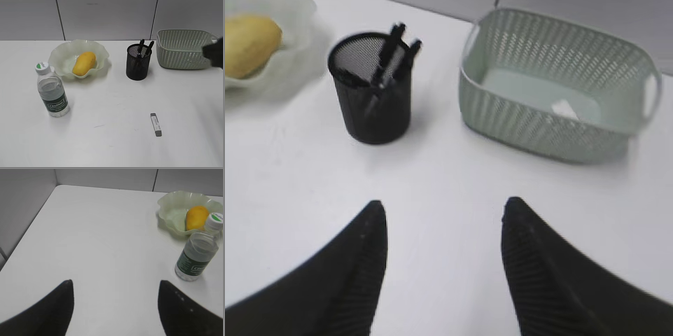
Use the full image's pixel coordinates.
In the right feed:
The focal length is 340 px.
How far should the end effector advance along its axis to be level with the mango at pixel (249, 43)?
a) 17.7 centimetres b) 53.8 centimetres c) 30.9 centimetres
c)
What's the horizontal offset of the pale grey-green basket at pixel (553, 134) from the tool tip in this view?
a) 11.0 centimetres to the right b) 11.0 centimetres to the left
a)
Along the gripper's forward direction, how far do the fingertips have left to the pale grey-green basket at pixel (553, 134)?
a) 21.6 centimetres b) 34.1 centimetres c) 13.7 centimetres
a)
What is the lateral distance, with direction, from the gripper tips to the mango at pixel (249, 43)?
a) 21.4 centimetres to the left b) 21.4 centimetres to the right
a)
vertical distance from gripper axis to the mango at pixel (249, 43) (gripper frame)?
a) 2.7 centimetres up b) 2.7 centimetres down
a)
